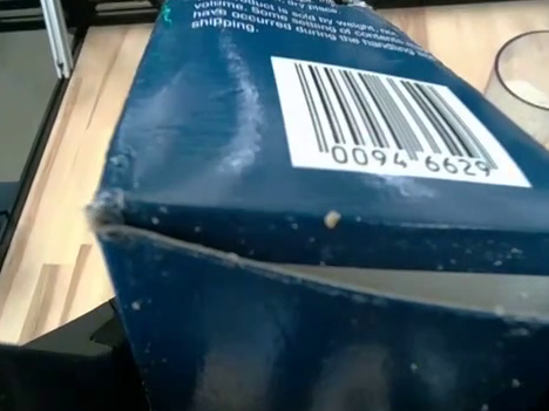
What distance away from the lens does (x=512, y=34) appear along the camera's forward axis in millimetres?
538

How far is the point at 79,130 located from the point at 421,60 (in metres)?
0.577

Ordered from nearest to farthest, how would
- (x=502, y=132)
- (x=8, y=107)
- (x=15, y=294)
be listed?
(x=502, y=132) < (x=15, y=294) < (x=8, y=107)

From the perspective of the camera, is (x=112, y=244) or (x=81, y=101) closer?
(x=112, y=244)

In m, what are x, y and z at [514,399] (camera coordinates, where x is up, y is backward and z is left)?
(-0.030, -0.058, -0.036)

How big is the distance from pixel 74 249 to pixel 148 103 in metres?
0.480

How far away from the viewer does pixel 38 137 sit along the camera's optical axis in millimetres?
563

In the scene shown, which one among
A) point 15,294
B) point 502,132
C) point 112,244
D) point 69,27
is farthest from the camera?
point 69,27

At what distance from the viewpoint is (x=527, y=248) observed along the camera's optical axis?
5.4 centimetres

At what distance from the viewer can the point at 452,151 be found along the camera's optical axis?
2.53 inches

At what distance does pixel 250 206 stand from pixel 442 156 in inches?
1.38

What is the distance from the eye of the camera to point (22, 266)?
47.4 cm

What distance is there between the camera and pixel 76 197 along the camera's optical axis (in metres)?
0.508

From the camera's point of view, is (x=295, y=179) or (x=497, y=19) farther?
(x=497, y=19)

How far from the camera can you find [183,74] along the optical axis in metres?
0.067

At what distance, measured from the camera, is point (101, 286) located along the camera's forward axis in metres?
0.448

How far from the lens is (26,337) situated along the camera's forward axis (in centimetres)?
43.3

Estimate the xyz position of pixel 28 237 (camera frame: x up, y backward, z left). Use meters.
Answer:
(-0.042, -0.491, 0.323)

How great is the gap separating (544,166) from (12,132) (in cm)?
225.5

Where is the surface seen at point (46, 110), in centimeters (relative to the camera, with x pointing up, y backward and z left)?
(14.9, -58.6, 35.8)

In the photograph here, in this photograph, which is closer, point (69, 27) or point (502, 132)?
point (502, 132)
